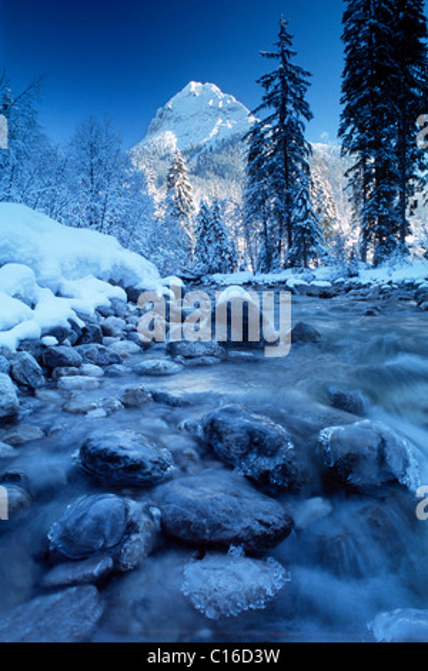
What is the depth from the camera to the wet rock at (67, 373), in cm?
364.3
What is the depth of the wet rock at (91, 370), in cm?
385.2
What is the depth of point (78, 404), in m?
2.92
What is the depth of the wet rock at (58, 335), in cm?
424.0
